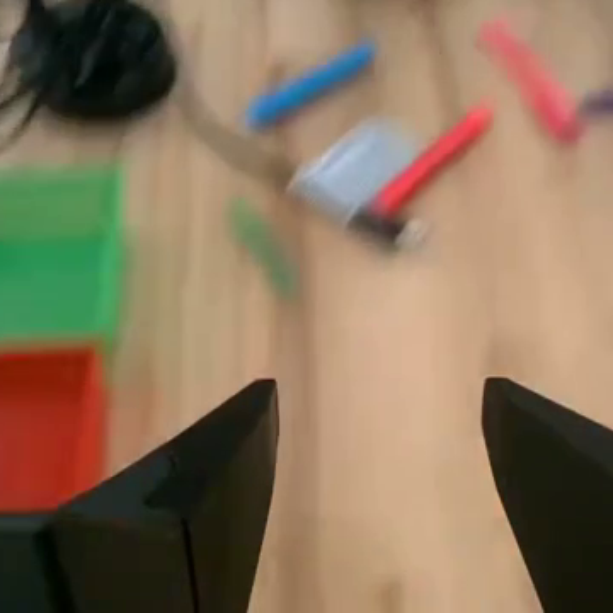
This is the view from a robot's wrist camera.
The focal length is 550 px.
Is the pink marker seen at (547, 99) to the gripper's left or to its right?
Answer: right
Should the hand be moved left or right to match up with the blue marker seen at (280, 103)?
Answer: left
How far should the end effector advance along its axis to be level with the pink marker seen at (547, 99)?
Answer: 37.7 centimetres
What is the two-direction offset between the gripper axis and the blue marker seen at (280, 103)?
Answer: left by 5.4 centimetres and up by 6.2 centimetres
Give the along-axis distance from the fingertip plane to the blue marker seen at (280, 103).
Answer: 35.6 centimetres
